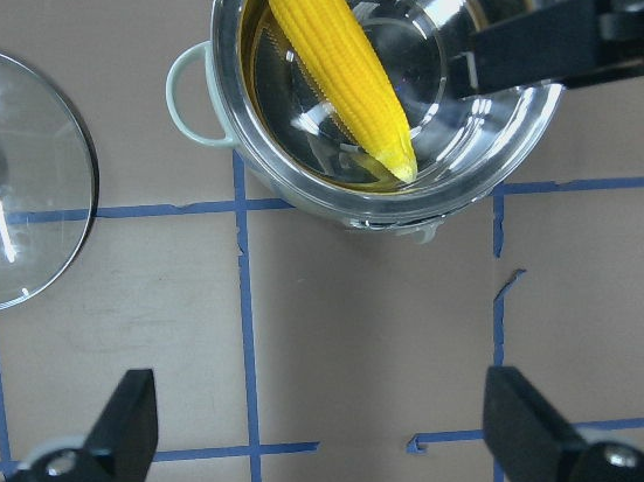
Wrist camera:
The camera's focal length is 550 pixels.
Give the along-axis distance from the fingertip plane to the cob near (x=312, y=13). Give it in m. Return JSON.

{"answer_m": 0.278}

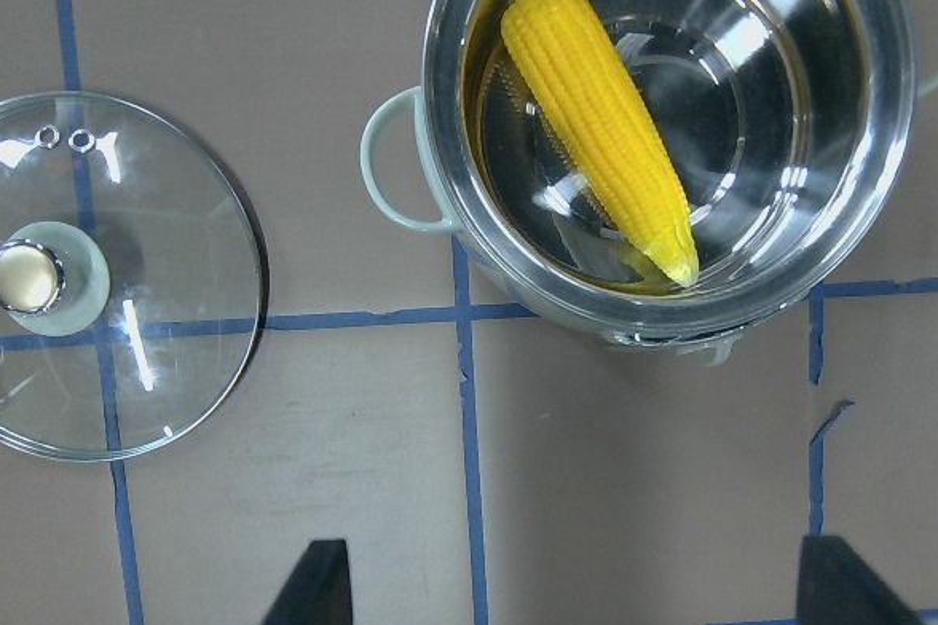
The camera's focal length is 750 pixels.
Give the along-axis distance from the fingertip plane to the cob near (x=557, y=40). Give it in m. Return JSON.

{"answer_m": 0.276}

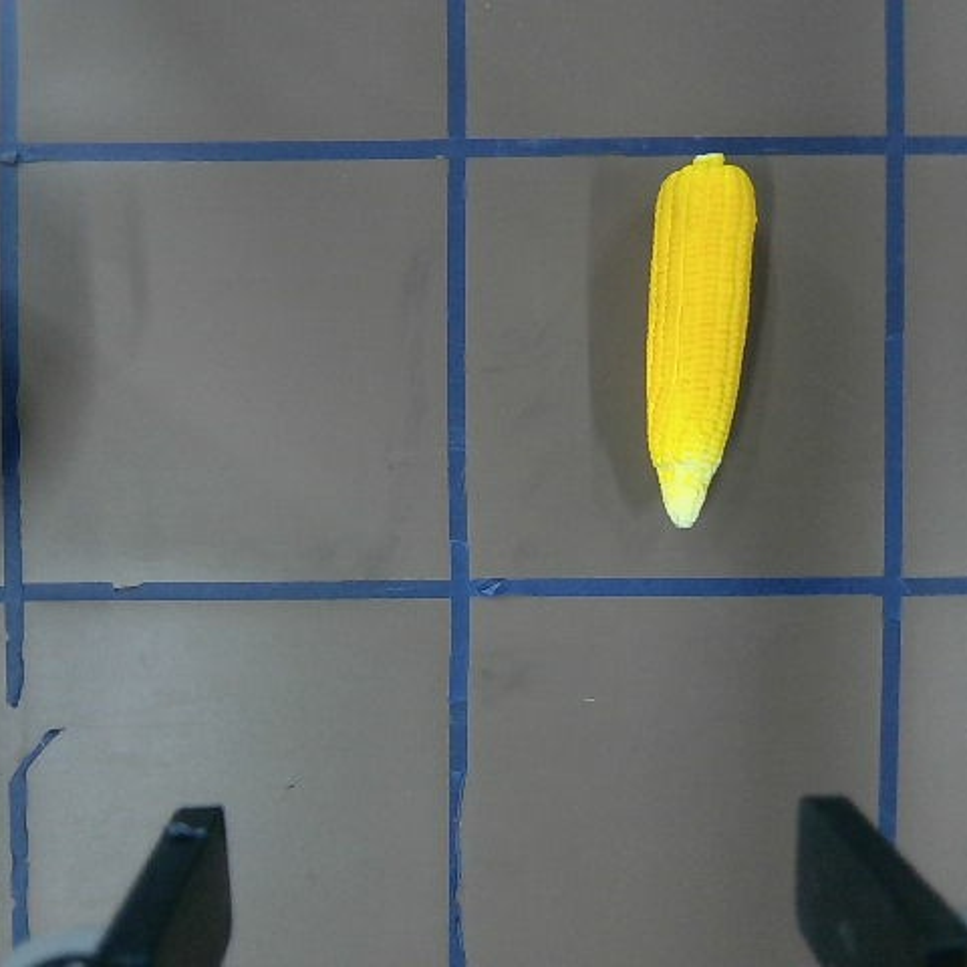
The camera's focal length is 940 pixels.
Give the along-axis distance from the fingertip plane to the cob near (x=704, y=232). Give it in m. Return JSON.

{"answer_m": 0.316}

